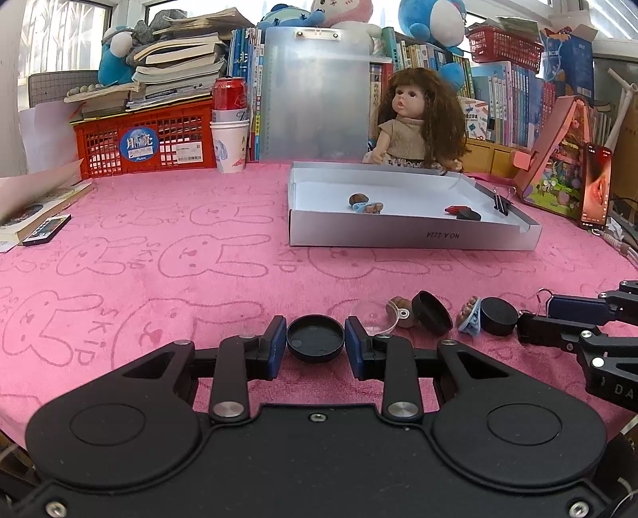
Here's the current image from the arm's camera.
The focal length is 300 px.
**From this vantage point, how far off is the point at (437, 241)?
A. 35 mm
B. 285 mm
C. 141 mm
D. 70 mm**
B. 285 mm

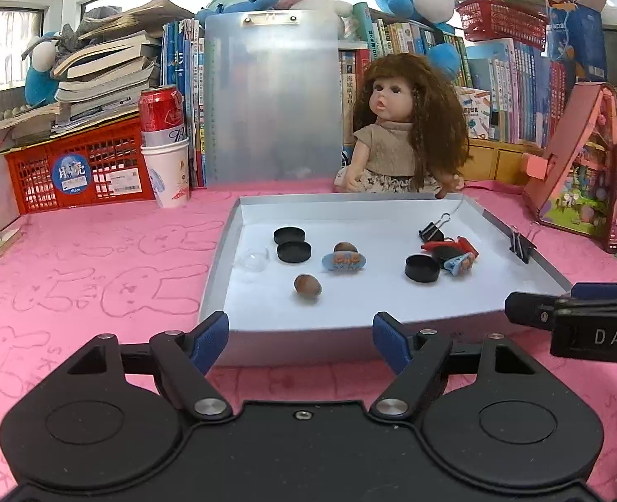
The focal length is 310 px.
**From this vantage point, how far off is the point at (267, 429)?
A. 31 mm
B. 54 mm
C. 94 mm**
B. 54 mm

